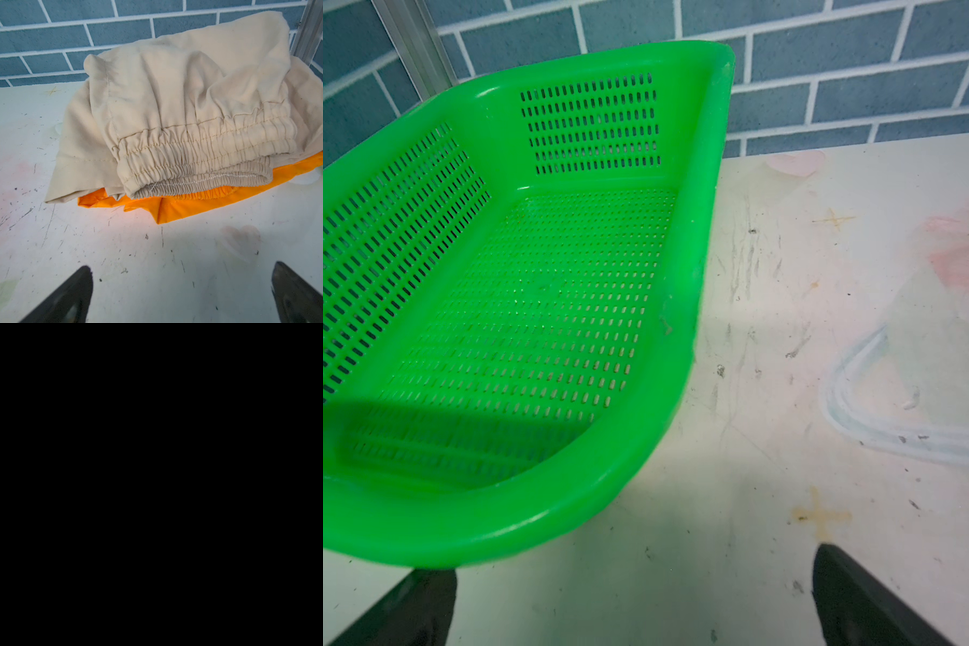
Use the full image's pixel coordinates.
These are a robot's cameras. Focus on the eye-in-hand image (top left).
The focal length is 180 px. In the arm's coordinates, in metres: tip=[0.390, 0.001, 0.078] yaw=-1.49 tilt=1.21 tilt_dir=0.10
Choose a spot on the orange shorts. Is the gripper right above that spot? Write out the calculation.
Orange shorts: pixel (196, 206)
Spot straight below the gripper: (181, 296)
Offset right in the picture ≈ 0.017 m
Offset up in the picture ≈ 0.073 m
Picture right, in the arm's axes = (cos(yaw), sin(yaw)) = (cos(-1.49), sin(-1.49)) = (0.081, -0.997)
Picture up, in the arm's axes = (-sin(yaw), cos(yaw)) = (0.997, 0.081)
Move = offset right * picture right + offset up * picture up = 0.017 * (0.081, -0.997) + 0.073 * (0.997, 0.081) = (0.074, -0.011) m
Target = tip + move = (0.390, 0.001) + (0.074, -0.011) = (0.464, -0.010) m
Distance to move = sqrt(0.074^2 + (-0.011)^2) = 0.075 m
Lined up (within 0.02 m)? 0.075 >= 0.02, so no
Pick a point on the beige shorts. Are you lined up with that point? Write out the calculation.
Beige shorts: pixel (196, 112)
Spot straight below the gripper: (181, 296)
Offset right in the picture ≈ 0.019 m
Offset up in the picture ≈ 0.120 m
Picture right, in the arm's axes = (cos(yaw), sin(yaw)) = (cos(-1.49), sin(-1.49)) = (0.081, -0.997)
Picture up, in the arm's axes = (-sin(yaw), cos(yaw)) = (0.997, 0.081)
Move = offset right * picture right + offset up * picture up = 0.019 * (0.081, -0.997) + 0.120 * (0.997, 0.081) = (0.121, -0.009) m
Target = tip + move = (0.390, 0.001) + (0.121, -0.009) = (0.511, -0.008) m
Distance to move = sqrt(0.121^2 + (-0.009)^2) = 0.121 m
Lined up (within 0.02 m)? 0.121 >= 0.02, so no
